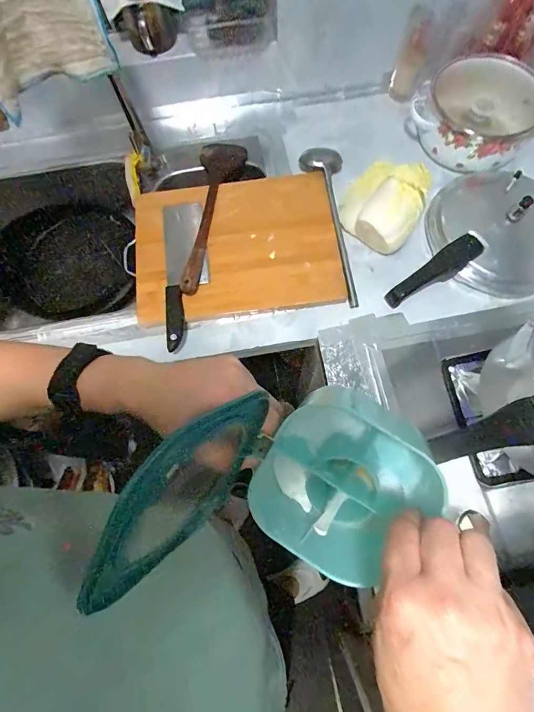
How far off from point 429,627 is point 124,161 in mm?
854

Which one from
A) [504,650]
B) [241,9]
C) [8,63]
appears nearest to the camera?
[504,650]

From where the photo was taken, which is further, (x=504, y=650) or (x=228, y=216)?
(x=228, y=216)

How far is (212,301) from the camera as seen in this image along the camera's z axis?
0.65 metres

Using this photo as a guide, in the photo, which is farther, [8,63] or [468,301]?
[468,301]

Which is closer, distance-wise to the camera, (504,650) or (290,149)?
(504,650)

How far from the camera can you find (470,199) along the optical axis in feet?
2.50

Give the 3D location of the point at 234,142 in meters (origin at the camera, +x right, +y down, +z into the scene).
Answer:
(-0.070, -0.461, 0.788)

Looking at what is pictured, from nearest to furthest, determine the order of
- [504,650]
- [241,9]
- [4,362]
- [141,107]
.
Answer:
[504,650], [4,362], [241,9], [141,107]

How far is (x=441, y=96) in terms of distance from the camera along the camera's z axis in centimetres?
69.4

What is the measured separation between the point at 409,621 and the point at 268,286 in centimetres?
54.5

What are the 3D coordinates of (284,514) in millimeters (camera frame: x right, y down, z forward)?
(15, 138, 318)

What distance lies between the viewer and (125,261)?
0.69 m

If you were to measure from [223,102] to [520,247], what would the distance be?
26.55 inches

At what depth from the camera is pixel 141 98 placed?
2.497 ft

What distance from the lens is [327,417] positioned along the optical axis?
0.32 meters

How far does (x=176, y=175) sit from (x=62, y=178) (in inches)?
9.68

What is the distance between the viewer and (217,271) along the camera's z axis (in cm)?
66.3

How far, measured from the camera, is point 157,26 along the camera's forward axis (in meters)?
0.67

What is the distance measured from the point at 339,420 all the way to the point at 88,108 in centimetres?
76.5

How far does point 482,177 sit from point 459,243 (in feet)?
0.73

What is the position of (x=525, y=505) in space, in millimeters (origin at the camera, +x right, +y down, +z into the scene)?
(388, 223, 547)

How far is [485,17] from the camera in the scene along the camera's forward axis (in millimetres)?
684
